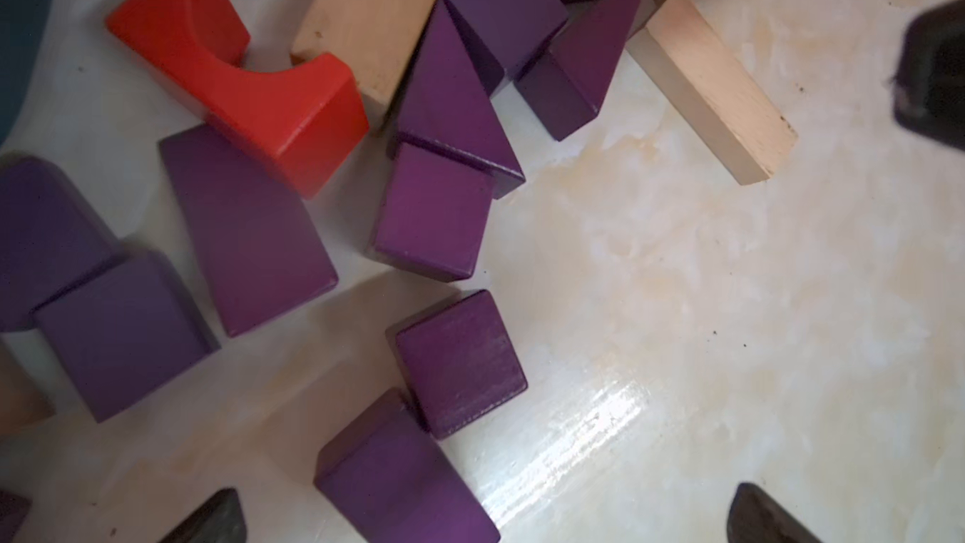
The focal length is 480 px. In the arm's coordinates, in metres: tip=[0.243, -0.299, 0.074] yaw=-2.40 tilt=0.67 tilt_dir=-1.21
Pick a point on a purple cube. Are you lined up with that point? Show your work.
Purple cube: at (386, 479)
Spot straight below the gripper: (443, 455)
Error right in the image ≈ -0.015 m
Error up in the image ≈ -0.004 m
Image right, in the arm's axes = (cos(yaw), sin(yaw)) = (cos(-2.40), sin(-2.40)) = (-0.737, -0.675)
Image up, in the arm's axes = (-sin(yaw), cos(yaw)) = (0.675, -0.737)
Move = error right × image right + error up × image up = -0.015 × (-0.737, -0.675) + (-0.004) × (0.675, -0.737) = (0.008, 0.013) m
Goal = tip + move = (0.243, -0.299) + (0.008, 0.013) = (0.251, -0.286) m
Distance to move = √(0.008² + 0.013²) = 0.015 m
Lined up (within 0.02 m)? 0.015 < 0.02, so yes
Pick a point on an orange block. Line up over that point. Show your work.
Orange block: at (292, 116)
Spot straight below the gripper: (443, 455)
Error right in the image ≈ -0.040 m
Error up in the image ≈ 0.079 m
Image right, in the arm's axes = (cos(yaw), sin(yaw)) = (cos(-2.40), sin(-2.40)) = (-0.737, -0.675)
Image up, in the arm's axes = (-sin(yaw), cos(yaw)) = (0.675, -0.737)
Move = error right × image right + error up × image up = -0.040 × (-0.737, -0.675) + 0.079 × (0.675, -0.737) = (0.083, -0.031) m
Goal = tip + move = (0.243, -0.299) + (0.083, -0.031) = (0.326, -0.330) m
Distance to move = √(0.083² + (-0.031)²) = 0.089 m
Lined up before moving (within 0.02 m)? 0.089 ≥ 0.02, so no
